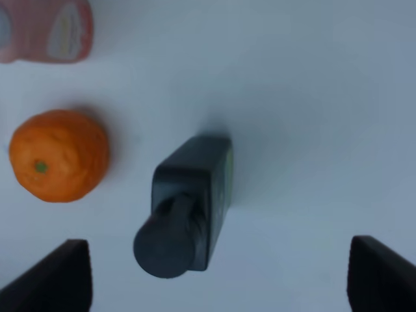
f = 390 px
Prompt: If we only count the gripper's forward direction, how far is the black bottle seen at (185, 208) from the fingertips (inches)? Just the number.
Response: 2.9

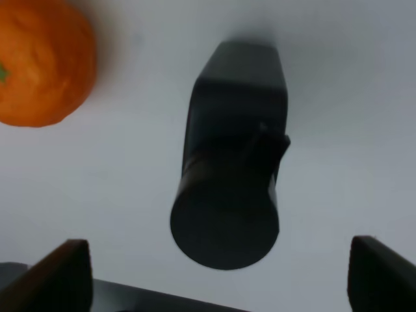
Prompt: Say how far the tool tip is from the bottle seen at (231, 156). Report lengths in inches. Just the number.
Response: 1.2

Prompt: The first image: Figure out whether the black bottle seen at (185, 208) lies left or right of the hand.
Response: left

